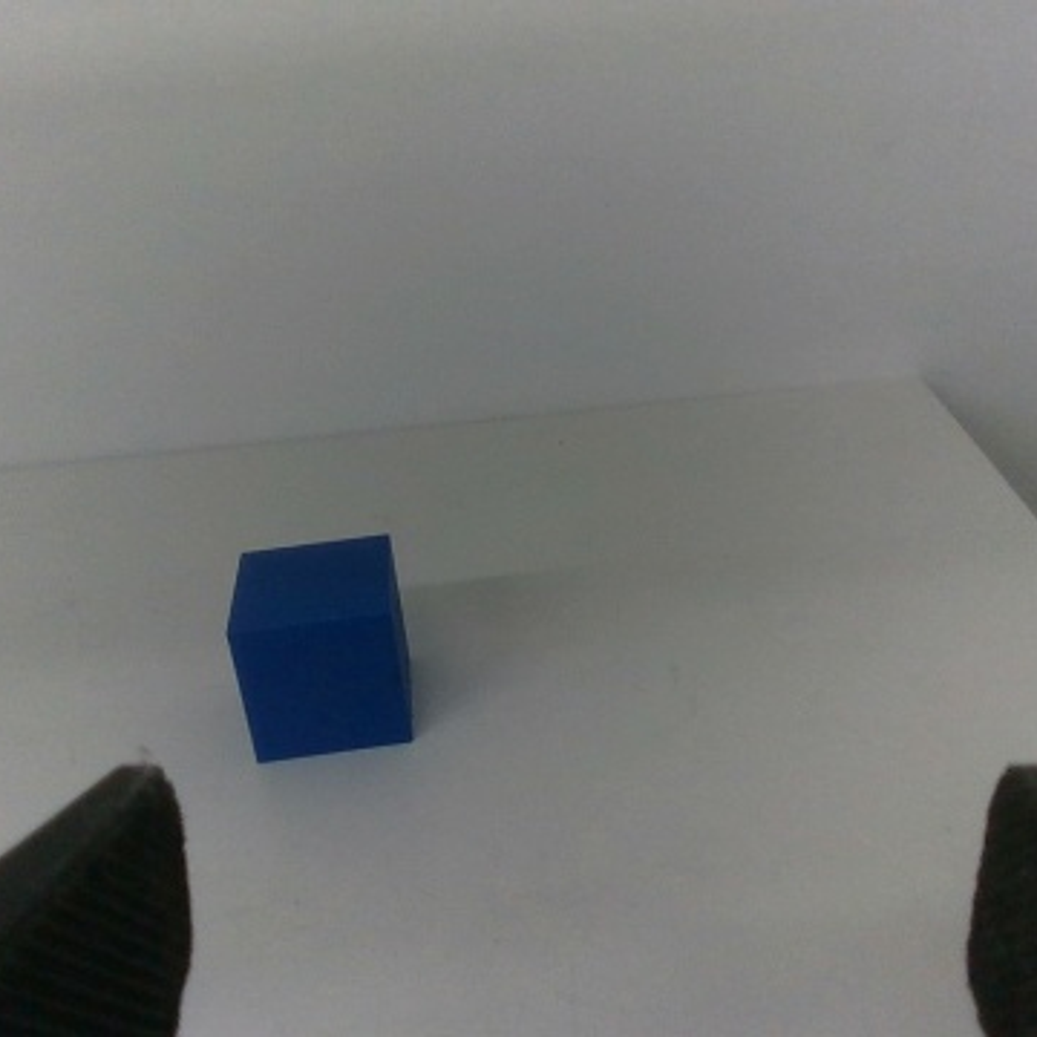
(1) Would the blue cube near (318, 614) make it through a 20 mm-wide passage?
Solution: nope
